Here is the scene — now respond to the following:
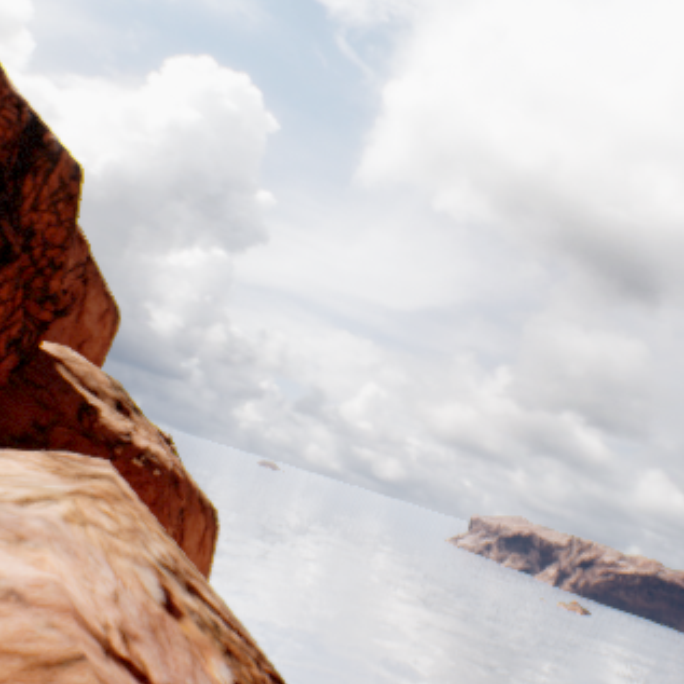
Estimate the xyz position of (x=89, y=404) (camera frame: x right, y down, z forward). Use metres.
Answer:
(-7.03, 1.57, 20.54)

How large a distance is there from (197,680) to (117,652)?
1168 millimetres

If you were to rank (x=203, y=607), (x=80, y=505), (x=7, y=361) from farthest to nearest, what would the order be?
1. (x=7, y=361)
2. (x=203, y=607)
3. (x=80, y=505)

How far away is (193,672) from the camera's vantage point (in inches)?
292

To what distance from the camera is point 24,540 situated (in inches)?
272

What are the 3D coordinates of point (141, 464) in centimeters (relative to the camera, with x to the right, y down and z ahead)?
(-555, 326, 2060)

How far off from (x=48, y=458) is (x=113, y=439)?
10196 mm

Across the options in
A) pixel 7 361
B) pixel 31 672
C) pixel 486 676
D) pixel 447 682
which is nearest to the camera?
pixel 31 672

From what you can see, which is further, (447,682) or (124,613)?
(447,682)

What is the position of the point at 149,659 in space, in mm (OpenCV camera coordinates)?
(-1715, 2828, 6919)

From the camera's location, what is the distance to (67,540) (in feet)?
24.5

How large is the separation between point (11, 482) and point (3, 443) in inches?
100.0

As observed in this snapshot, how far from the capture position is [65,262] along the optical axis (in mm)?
19703

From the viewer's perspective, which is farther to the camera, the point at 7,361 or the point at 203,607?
the point at 7,361

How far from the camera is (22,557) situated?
6634 mm

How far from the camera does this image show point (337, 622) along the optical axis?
83086 millimetres

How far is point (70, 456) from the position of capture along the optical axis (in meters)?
11.0

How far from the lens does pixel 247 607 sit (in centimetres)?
7756

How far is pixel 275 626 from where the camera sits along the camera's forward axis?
73.1 m

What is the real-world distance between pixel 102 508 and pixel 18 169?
11156mm

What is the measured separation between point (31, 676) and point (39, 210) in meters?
15.0

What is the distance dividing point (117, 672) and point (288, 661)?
62.2m

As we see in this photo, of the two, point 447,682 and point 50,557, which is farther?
point 447,682
